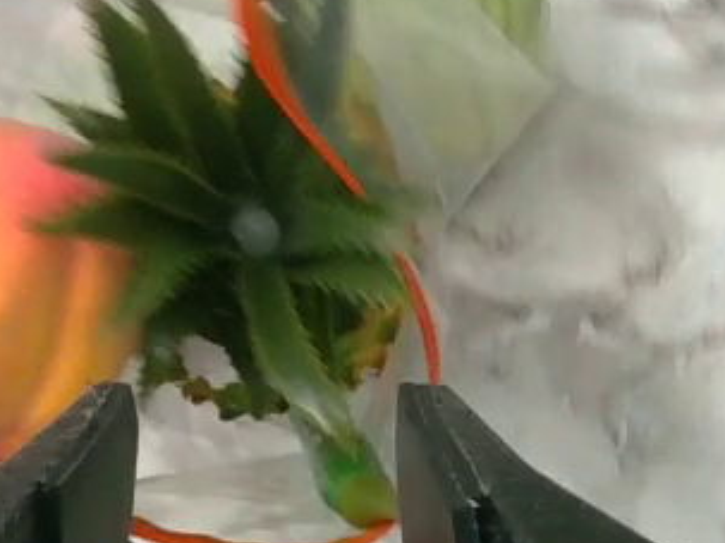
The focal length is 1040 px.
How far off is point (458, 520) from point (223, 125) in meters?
0.122

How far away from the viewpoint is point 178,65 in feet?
0.647

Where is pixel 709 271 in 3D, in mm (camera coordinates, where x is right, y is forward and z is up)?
(119, 363, 0)

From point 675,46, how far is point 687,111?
27mm

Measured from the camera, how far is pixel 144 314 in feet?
0.647

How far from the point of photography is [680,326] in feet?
1.193

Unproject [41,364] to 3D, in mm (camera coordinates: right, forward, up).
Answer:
(-59, 188, -17)

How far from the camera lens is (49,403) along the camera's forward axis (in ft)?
0.624

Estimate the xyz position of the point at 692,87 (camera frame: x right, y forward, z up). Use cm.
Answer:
(12.0, 38.4, 6.7)

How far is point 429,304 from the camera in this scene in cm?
41.7

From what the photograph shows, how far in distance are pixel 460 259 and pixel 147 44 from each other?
23.8 centimetres

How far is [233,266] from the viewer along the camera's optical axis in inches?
7.87

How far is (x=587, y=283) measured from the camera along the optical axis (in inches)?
15.16

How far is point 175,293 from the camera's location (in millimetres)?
201

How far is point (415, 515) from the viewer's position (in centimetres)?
12.9
